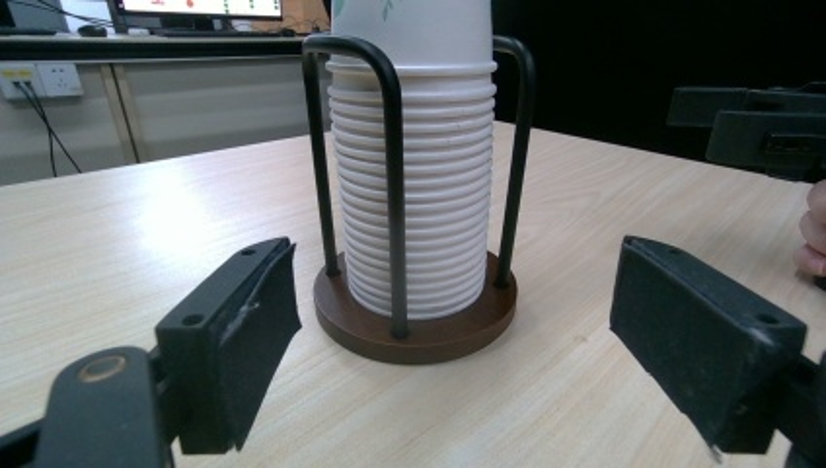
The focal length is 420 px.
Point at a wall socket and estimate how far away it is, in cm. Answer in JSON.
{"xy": [53, 78], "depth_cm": 115.3}
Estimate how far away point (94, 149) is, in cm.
128.4
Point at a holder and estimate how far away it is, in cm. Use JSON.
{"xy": [396, 340], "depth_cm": 18.5}
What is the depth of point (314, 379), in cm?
17.9
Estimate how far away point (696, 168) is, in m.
0.463
